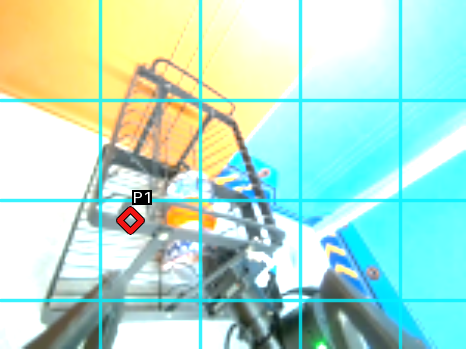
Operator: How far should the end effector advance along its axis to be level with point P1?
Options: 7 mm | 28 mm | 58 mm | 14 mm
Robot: 58 mm
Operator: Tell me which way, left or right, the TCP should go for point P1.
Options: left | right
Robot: left
